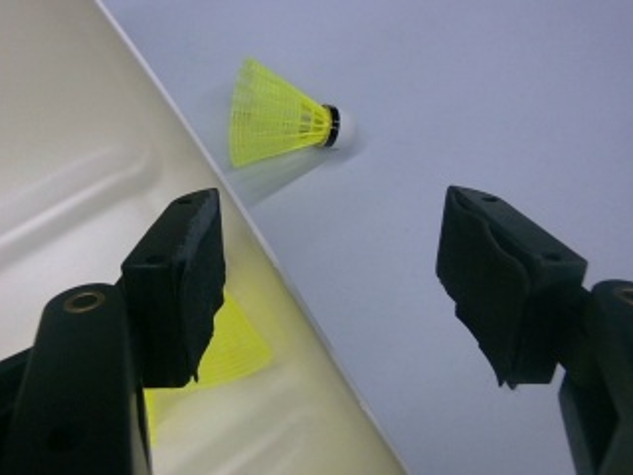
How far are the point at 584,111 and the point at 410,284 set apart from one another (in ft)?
0.641

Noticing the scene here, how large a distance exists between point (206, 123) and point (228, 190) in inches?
1.99

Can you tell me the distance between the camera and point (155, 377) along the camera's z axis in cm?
7.9

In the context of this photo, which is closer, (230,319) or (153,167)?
(230,319)

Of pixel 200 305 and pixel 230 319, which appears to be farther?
pixel 230 319

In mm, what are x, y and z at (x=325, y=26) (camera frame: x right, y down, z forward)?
(6, -157, 320)

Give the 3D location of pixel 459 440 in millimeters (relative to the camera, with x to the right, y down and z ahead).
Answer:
(86, 122, 259)

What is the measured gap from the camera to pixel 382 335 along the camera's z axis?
0.882 ft

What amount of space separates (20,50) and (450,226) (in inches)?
12.46

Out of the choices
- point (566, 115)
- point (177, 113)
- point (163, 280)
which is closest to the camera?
point (163, 280)

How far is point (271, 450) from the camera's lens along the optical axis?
0.243 meters

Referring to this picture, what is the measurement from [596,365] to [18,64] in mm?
348

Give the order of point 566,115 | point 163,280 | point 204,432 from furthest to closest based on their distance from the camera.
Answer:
point 566,115 → point 204,432 → point 163,280

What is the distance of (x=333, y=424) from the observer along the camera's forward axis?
251 millimetres

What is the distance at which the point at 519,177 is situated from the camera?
0.308 meters

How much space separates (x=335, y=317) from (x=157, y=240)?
0.643 ft

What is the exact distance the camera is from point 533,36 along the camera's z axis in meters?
0.341

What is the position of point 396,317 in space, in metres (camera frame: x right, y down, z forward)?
(0.050, 0.051, 0.272)

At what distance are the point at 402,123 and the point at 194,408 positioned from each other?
23.1 centimetres

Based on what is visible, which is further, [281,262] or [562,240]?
[562,240]

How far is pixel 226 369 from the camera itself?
0.245m

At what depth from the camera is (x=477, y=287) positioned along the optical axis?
93 millimetres

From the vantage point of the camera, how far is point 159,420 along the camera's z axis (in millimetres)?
238
